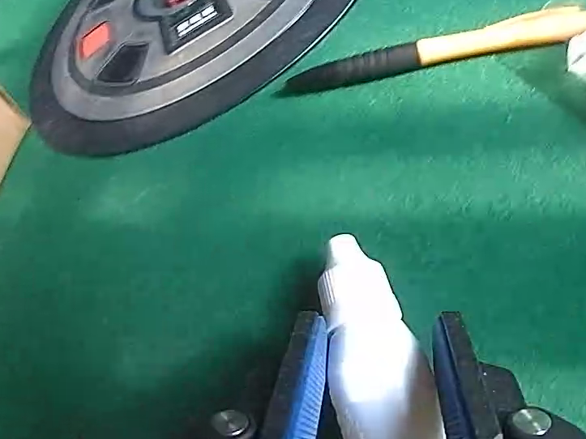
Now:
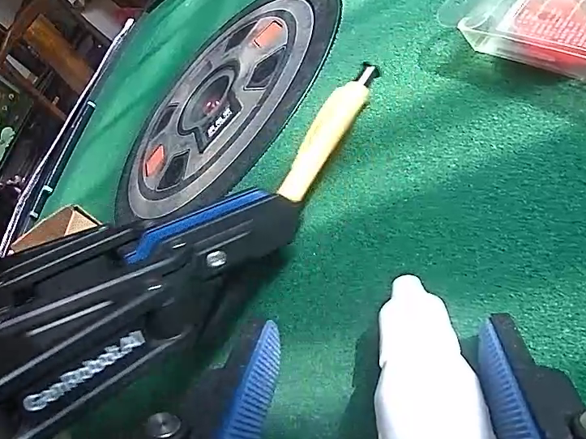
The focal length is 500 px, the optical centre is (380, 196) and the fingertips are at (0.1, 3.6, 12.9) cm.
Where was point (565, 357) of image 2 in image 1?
out of view
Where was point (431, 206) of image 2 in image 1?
[504, 236]
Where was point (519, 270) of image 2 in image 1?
out of view
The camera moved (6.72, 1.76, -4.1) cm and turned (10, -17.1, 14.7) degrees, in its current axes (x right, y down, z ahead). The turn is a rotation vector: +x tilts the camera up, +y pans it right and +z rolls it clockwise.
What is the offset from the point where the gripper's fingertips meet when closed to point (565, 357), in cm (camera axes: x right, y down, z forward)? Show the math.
Match in image 1: out of view, so can't triangulate
Depth ≈ 11.3 cm
Right of the camera ≈ 4.6 cm
Down from the camera ≈ 4.0 cm
From the fingertips = (right, down, depth) - fingertips = (4.6, 4.0, 11.3) - (0.1, 3.6, 12.9) = (4.5, 0.4, -1.6) cm
Would closing now pinch that exact spot? maybe
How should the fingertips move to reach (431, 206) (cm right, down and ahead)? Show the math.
Match in image 1: (504, 236)
Lens distortion: small
Without the rotation = (504, 236) rotated by (-10, 17.1, -14.7) degrees = (705, 277)
Shift in x = 705 - 431 = 274 px
Pixels from centre = 705 - 380 = 325 px
Depth = (focal length · move right - pixels from centre · move ahead) / shift = (500 · 6.72 - 325 · (-4.1)) / 274 = (3360 - (-1332.5)) / 274 = 4692.5 / 274 = 17.1 cm
Right of the camera = (x - centre x) · depth / focal length = (431 - 380) · 17.1 / 500 = 1.7 cm
Down from the camera = (y - centre y) · depth / focal length = (206 - 196) · 17.1 / 500 = 0.3 cm
From the fingertips = (right, down, depth) - fingertips = (1.7, 0.3, 17.1) - (0.1, 3.6, 12.9) = (1.6, -3.3, 4.2) cm
Would closing now pinch that exact spot? no
